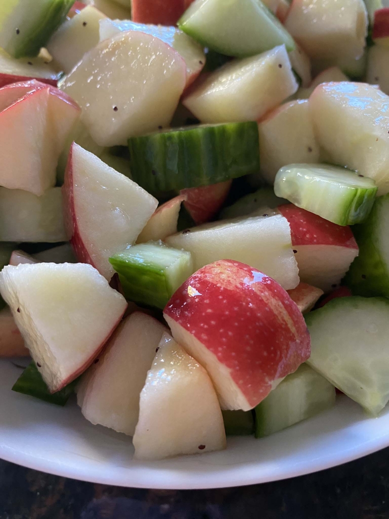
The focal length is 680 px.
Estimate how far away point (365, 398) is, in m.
0.152
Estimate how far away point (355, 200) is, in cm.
16.1
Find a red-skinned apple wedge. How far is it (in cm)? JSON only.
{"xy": [238, 330], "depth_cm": 14.2}
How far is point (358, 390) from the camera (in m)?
0.154
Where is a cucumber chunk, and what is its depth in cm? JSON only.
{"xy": [195, 155], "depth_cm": 17.4}
